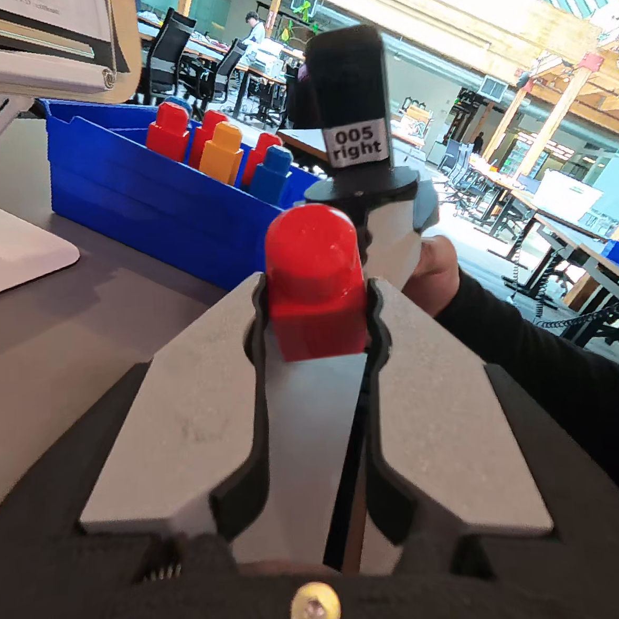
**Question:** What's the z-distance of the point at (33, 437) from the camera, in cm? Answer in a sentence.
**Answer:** I'd estimate 22.1cm.

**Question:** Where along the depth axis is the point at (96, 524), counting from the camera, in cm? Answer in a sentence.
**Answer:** The depth is 6.3cm.

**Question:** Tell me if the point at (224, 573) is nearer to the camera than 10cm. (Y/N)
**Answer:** Y

